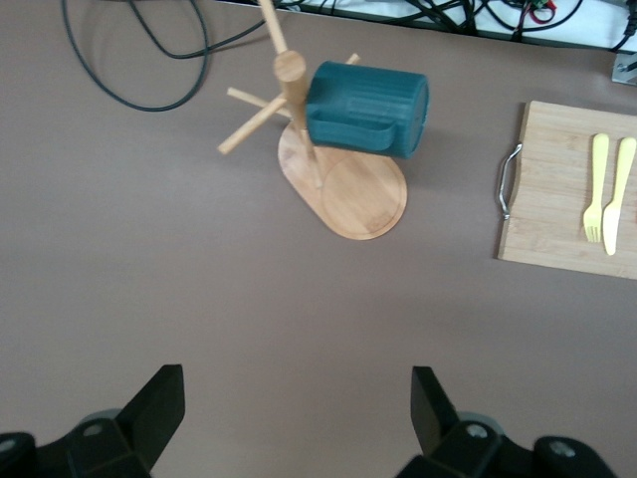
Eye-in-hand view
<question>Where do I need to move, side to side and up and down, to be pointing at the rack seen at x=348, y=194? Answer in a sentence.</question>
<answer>Lining the jaws up with the rack seen at x=348, y=194 requires a translation of 5.0 centimeters to the right and 9.8 centimeters up.</answer>
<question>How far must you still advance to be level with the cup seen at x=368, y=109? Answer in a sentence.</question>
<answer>Moving straight along its axis, the tool tip reaches the level of the cup seen at x=368, y=109 after 18.2 centimeters.</answer>
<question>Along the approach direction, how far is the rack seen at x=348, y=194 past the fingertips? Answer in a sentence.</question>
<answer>The fingertips would draw level with the rack seen at x=348, y=194 after a forward move of 42.6 centimeters.</answer>
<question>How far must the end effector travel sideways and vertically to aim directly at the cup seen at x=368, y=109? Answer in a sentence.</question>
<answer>The horizontal and vertical correction to target the cup seen at x=368, y=109 is 5.1 centimeters to the right and 16.2 centimeters up.</answer>
